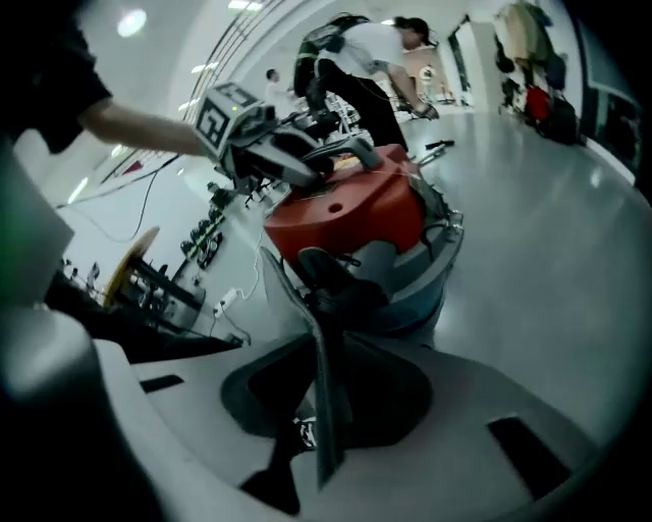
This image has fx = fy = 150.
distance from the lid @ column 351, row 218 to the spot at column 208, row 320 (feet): 4.5
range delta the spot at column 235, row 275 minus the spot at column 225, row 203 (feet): -13.0
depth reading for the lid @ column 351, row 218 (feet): 0.4
